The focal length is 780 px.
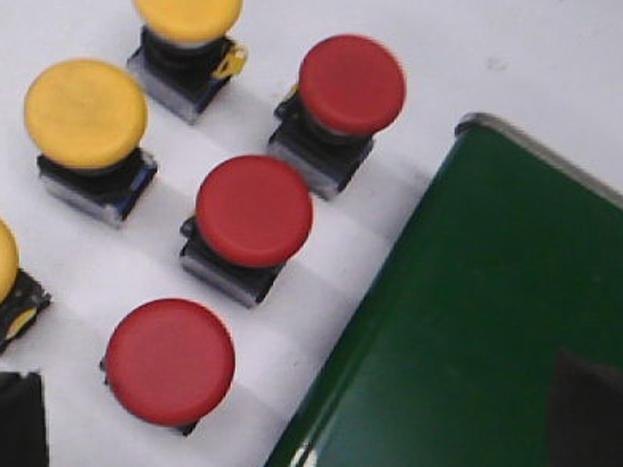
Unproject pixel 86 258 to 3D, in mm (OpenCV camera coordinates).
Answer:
(-89, 10, 307)

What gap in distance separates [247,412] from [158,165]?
0.338ft

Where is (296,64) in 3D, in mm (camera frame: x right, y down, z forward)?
(-7, -76, 348)

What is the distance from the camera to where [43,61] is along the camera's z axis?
0.329 meters

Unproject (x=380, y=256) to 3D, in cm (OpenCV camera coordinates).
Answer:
(2.9, 1.0, 33.0)

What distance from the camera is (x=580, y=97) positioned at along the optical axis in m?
0.371

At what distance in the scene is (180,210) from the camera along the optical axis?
320mm

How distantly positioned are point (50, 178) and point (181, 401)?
0.111m

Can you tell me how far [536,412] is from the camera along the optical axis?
9.97 inches

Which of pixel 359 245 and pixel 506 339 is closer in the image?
pixel 506 339

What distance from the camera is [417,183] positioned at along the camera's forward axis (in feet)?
1.125

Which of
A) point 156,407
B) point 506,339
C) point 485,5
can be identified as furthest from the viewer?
point 485,5

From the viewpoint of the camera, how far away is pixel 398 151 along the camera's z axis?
0.345 metres

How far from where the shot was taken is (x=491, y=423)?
0.817 ft

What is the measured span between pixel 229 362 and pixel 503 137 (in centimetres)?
12.6

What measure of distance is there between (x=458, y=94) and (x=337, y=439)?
18.5 centimetres

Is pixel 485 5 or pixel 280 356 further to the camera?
pixel 485 5

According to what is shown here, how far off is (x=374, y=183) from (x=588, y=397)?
0.791 ft

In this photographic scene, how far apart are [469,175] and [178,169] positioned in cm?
12.2

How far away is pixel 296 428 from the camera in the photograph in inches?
9.55

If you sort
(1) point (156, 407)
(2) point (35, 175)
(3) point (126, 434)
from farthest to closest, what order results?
(2) point (35, 175) > (3) point (126, 434) > (1) point (156, 407)

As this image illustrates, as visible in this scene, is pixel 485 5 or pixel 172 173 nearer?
pixel 172 173

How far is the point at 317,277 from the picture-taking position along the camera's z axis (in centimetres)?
32.2
